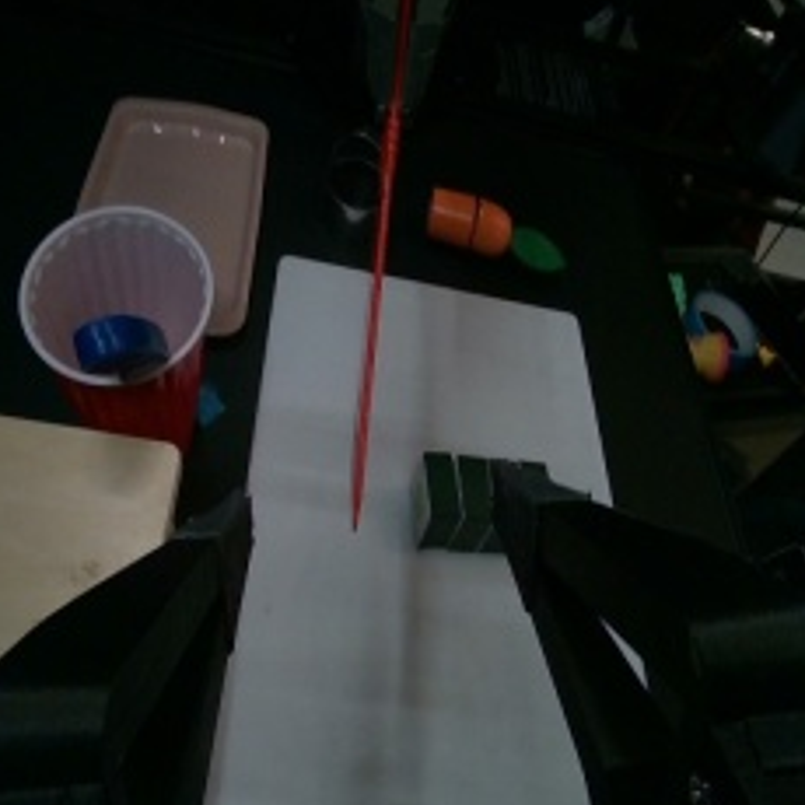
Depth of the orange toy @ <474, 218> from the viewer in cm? 46.5cm
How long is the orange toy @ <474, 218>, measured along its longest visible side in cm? 7.2cm
